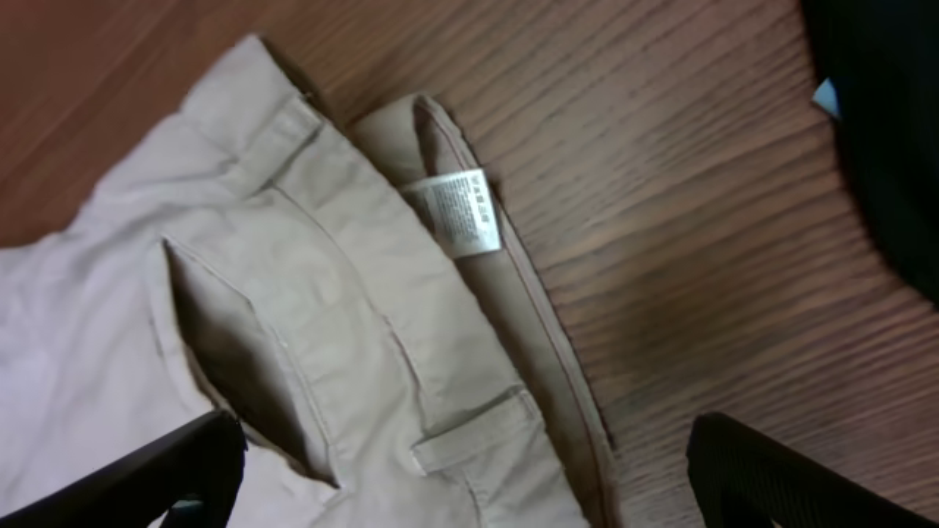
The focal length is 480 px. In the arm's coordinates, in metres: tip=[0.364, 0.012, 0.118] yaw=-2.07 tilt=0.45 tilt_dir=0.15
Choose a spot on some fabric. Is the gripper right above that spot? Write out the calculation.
Fabric: at (250, 188)
Where the gripper would land: (543, 319)
Gap right in the picture ≈ -0.126 m
Gap up in the picture ≈ 0.057 m
Picture right, in the arm's axes = (cos(yaw), sin(yaw)) = (cos(-2.07), sin(-2.07)) = (-0.479, -0.878)
Picture up, in the arm's axes = (-sin(yaw), cos(yaw)) = (0.878, -0.479)
Move = gap right * picture right + gap up * picture up = -0.126 * (-0.479, -0.878) + 0.057 * (0.878, -0.479) = (0.110, 0.083) m
Target = tip + move = (0.364, 0.012) + (0.110, 0.083) = (0.474, 0.095) m
Distance to move = sqrt(0.110^2 + 0.083^2) = 0.138 m
Lined up (within 0.02 m)? 0.138 >= 0.02, so no
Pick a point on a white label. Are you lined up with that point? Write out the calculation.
White label: at (448, 198)
Where the gripper would land: (543, 319)
Gap right in the picture ≈ -0.045 m
Gap up in the picture ≈ 0.054 m
Picture right, in the arm's axes = (cos(yaw), sin(yaw)) = (cos(-2.07), sin(-2.07)) = (-0.479, -0.878)
Picture up, in the arm's axes = (-sin(yaw), cos(yaw)) = (0.878, -0.479)
Move = gap right * picture right + gap up * picture up = -0.045 * (-0.479, -0.878) + 0.054 * (0.878, -0.479) = (0.069, 0.014) m
Target = tip + move = (0.364, 0.012) + (0.069, 0.014) = (0.433, 0.026) m
Distance to move = sqrt(0.069^2 + 0.014^2) = 0.070 m
Lined up (within 0.02 m)? 0.070 >= 0.02, so no
